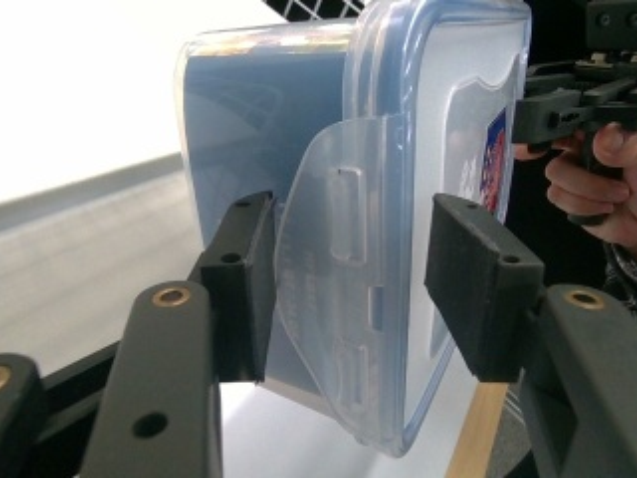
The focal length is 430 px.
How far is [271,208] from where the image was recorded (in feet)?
0.416

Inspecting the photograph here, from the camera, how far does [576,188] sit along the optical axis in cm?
29.1

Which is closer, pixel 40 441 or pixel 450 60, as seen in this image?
pixel 40 441

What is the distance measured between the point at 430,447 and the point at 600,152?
0.294m

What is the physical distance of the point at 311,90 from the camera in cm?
12.7

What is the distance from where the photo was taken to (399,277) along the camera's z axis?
0.123 m

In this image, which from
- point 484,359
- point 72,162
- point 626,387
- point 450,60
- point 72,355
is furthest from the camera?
point 72,162

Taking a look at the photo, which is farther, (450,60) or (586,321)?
(450,60)

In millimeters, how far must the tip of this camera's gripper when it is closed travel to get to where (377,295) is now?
24

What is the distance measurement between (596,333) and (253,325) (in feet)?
0.197

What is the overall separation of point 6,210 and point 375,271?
0.346 meters

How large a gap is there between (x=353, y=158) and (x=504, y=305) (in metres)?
0.055

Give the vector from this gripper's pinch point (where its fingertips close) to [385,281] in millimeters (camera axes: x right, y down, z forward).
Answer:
(8, 10, 14)

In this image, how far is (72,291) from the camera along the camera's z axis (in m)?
0.326

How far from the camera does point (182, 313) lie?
0.240 ft

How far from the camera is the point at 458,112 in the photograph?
0.172 m

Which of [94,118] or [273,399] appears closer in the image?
[273,399]

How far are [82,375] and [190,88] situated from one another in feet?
0.388

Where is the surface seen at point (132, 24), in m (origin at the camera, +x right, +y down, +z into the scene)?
(-0.274, -0.315, 0.637)

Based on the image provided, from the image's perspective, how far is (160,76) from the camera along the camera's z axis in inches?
22.73

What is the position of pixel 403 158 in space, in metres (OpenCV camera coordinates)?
(0.022, -0.021, 0.110)

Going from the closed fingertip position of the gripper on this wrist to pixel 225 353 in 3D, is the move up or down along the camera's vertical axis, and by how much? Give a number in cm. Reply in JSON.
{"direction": "down", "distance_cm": 2.1}

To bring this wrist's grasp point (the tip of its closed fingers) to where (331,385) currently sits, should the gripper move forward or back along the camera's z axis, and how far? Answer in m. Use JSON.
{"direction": "forward", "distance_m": 0.050}

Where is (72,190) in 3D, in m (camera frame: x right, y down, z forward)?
(-0.220, -0.044, 0.389)

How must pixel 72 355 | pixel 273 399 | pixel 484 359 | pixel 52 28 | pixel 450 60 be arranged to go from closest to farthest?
pixel 484 359 → pixel 450 60 → pixel 72 355 → pixel 273 399 → pixel 52 28

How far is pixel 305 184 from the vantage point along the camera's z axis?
0.133 meters

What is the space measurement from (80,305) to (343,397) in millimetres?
246
